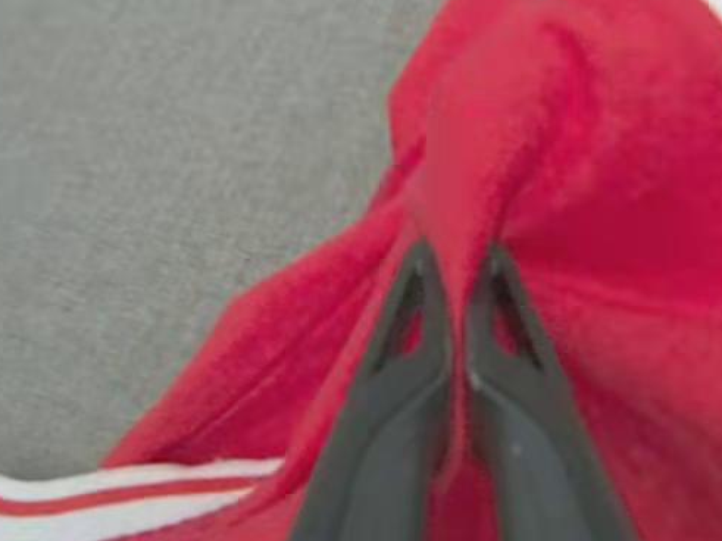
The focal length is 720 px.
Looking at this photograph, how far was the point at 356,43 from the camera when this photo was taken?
0.195m

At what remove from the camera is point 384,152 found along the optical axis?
0.593 ft

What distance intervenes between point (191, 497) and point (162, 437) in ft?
0.054

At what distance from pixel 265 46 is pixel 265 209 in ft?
0.168

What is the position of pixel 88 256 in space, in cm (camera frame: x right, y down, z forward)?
(-7.1, -0.4, 20.3)

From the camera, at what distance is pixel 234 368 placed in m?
0.167

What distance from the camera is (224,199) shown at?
0.193 meters

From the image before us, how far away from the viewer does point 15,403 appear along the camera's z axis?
0.644 ft

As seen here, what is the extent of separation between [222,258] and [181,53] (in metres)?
0.069

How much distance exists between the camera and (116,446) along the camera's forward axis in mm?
181

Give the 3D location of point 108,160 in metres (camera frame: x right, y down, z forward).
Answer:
(-0.070, -0.031, 0.211)

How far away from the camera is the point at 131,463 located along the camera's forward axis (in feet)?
0.585

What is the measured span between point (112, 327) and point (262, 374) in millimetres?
50

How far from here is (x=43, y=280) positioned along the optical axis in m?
0.206

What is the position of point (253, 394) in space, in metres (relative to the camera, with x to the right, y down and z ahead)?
(-0.023, 0.027, 0.167)

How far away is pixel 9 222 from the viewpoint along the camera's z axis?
0.217 metres

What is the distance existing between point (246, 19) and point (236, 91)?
0.025m
